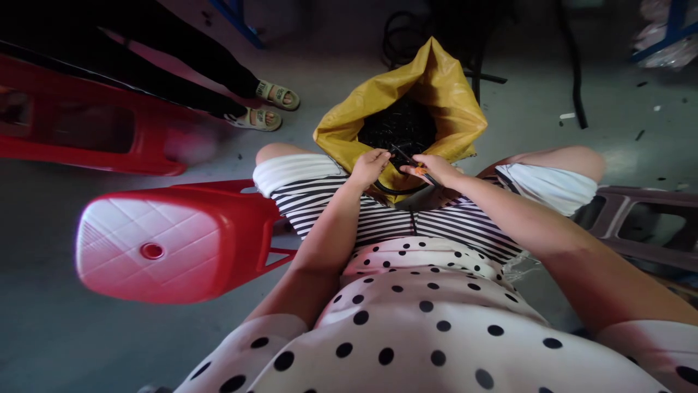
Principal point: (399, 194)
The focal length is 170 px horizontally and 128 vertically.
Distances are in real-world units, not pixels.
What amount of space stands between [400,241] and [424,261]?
2.31 inches

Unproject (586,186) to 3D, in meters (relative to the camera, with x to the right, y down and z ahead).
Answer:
(0.320, -0.018, 0.295)

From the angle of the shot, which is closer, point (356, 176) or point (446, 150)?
point (356, 176)

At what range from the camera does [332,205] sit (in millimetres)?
326

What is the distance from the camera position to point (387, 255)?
0.284 meters

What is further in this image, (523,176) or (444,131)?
(444,131)

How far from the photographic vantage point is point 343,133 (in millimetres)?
501

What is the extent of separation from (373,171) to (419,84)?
19.55 inches

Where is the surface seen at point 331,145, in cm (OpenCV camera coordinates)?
(-17.3, -16.4, 44.1)

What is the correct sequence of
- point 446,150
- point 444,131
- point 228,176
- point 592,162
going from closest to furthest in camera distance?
point 592,162
point 446,150
point 444,131
point 228,176

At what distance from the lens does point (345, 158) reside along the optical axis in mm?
458

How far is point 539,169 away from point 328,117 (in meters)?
0.479

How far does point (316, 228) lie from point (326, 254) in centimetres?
6.1

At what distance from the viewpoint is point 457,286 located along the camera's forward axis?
0.196 metres

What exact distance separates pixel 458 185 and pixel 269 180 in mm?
377

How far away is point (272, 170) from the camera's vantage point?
0.343 metres

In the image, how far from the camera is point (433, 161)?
347 millimetres

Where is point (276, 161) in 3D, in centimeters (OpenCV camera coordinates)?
(-24.3, -8.7, 34.4)

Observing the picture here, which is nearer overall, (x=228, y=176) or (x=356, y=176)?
(x=356, y=176)

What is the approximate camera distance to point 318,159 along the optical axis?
37.1 centimetres

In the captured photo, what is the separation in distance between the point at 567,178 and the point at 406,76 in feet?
1.645

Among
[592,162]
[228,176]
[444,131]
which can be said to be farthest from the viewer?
[228,176]

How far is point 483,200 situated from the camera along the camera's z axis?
1.003 feet
